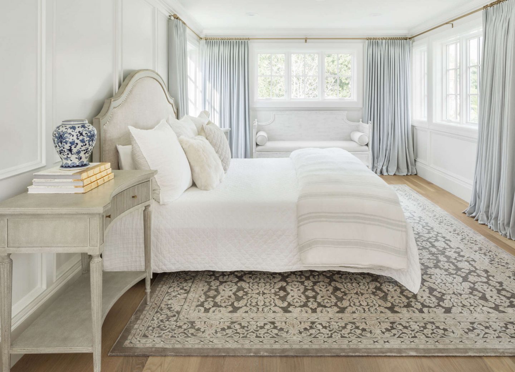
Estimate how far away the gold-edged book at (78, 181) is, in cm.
172.3
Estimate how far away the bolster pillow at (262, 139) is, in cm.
617.2
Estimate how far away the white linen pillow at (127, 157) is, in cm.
268.0
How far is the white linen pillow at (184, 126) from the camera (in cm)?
345.7
